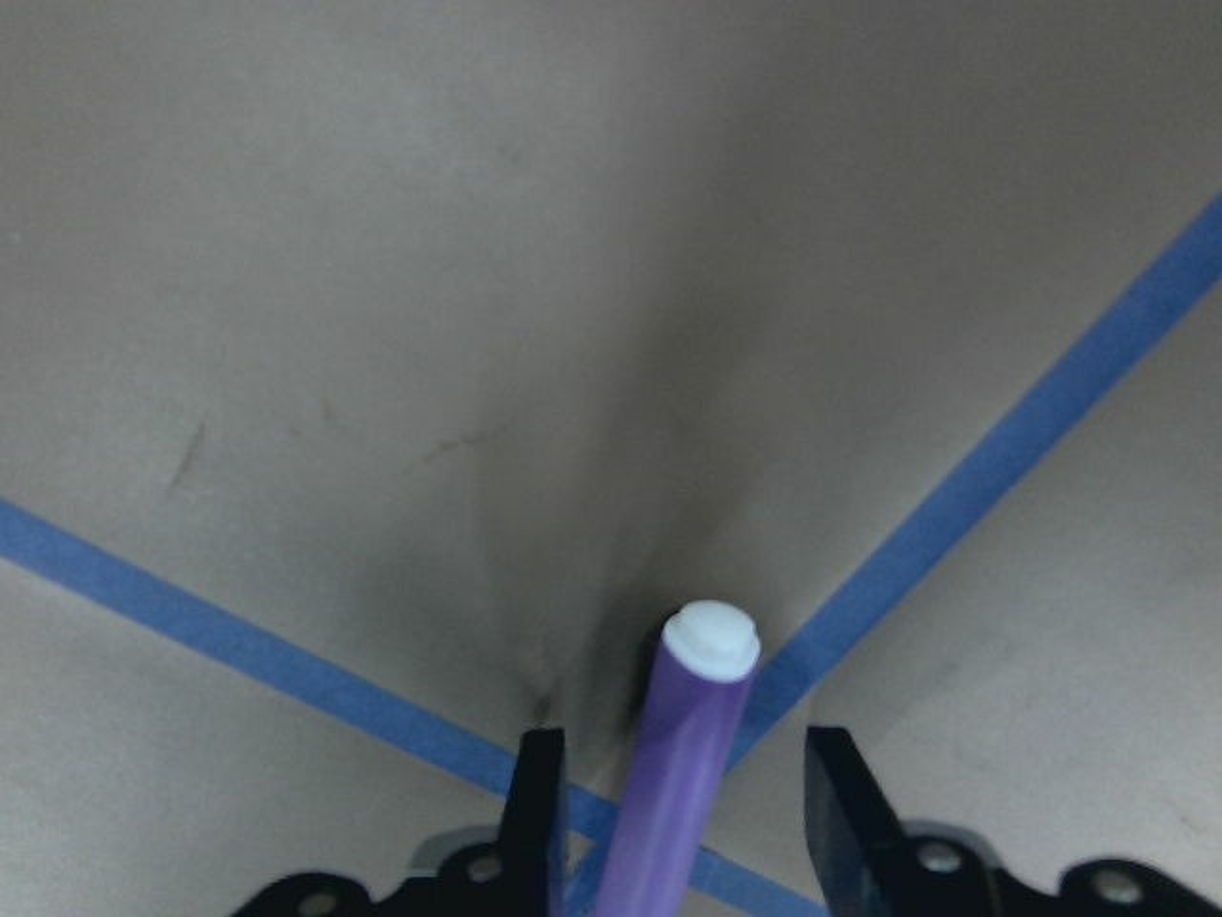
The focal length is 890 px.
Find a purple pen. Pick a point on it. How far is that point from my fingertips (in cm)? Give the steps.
Where the fingertips would meet: pixel (684, 779), depth ≈ 16.0 cm
Purple pen: pixel (707, 660), depth ≈ 13.9 cm
Ahead = object depth - fingertip depth = 13.9 - 16.0 = -2.1 cm
Right of the fingertips ≈ 0.2 cm
Down from the fingertips ≈ -2.6 cm
Straight-line distance = √(ahead² + right² + down²) = √((-2.1)² + 0.2² + (-2.6)²) = 3.3 cm
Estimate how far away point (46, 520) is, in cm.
13.7
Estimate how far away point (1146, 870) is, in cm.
10.3
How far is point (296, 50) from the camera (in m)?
0.109
